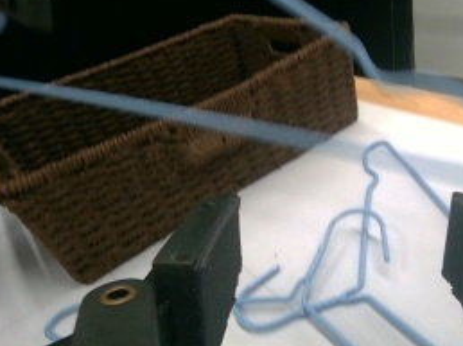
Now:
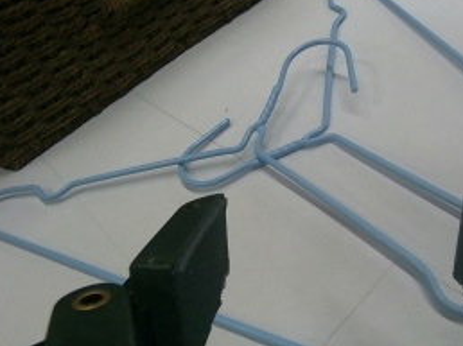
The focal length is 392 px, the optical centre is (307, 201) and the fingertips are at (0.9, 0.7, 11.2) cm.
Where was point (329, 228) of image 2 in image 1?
out of view
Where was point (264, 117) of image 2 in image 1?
[311, 273]
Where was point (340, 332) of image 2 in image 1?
out of view
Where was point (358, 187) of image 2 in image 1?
out of view
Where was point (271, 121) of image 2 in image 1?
[316, 275]
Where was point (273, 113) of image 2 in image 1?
[318, 269]
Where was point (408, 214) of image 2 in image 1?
out of view
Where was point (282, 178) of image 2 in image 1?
[323, 330]
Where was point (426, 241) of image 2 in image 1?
out of view
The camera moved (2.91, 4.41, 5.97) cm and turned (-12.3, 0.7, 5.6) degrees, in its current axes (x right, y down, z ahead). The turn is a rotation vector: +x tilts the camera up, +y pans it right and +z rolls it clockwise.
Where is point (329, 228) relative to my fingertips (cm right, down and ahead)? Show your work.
In image 1: out of view, so can't triangulate
Depth by eye ~ 20.4 cm
Right of the camera = (x - centre x) * depth / focal length = (329 - 307) * 20.4 / 392 = 1.1 cm
Down from the camera = (y - centre y) * depth / focal length = (228 - 201) * 20.4 / 392 = 1.4 cm
Offset = (right, down, depth) - fingertips = (1.1, 1.4, 20.4) - (0.9, 0.7, 11.2) = (0.2, 0.7, 9.2) cm
Between the fingers? no
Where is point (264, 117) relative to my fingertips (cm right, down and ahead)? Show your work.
In image 1: (311, 273)
Lens distortion: small
With the camera's turn undone = (311, 273) rotated by (12.3, -0.7, -5.6) degrees = (309, 188)
Parallax in y = 188 - 117 = 71 px
Pixels from centre = 188 - 201 = -13 px
Depth = (focal length * move down - pixels from centre * move ahead) / parallax = (392 * 4.41 - (-13) * 5.97) / 71 = (1728.72 - (-77.61)) / 71 = 1806.33 / 71 = 25.4 cm
Right of the camera = (x - centre x) * depth / focal length = (264 - 307) * 25.4 / 392 = -2.8 cm
Down from the camera = (y - centre y) * depth / focal length = (117 - 201) * 25.4 / 392 = -5.4 cm
Offset = (right, down, depth) - fingertips = (-2.8, -5.4, 25.4) - (0.9, 0.7, 11.2) = (-3.7, -6.1, 14.2) cm
Between the fingers? no
